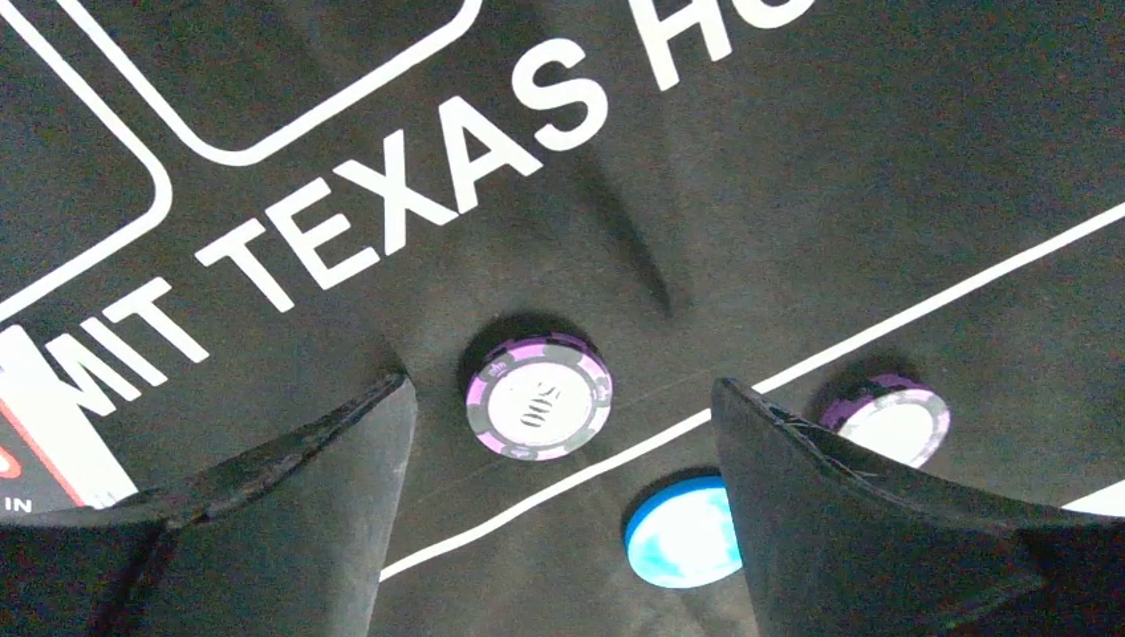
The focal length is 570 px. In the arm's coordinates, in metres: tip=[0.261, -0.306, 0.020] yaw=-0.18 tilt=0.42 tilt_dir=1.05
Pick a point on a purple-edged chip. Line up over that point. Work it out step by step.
Purple-edged chip: at (540, 388)
Spot straight below the gripper: (554, 376)
Error right in the picture ≈ -0.004 m
Error up in the picture ≈ -0.004 m
Picture right, in the arm's axes = (cos(yaw), sin(yaw)) = (cos(-0.18), sin(-0.18)) = (0.984, -0.179)
Picture up, in the arm's axes = (-sin(yaw), cos(yaw)) = (0.179, 0.984)
Move = error right · picture right + error up · picture up = -0.004 · (0.984, -0.179) + (-0.004) · (0.179, 0.984) = (-0.005, -0.003) m
Target = tip + move = (0.261, -0.306) + (-0.005, -0.003) = (0.256, -0.309) m
Distance to move = √((-0.005)² + (-0.003)²) = 0.006 m
Lined up already (within 0.02 m)? 0.006 < 0.02, so yes
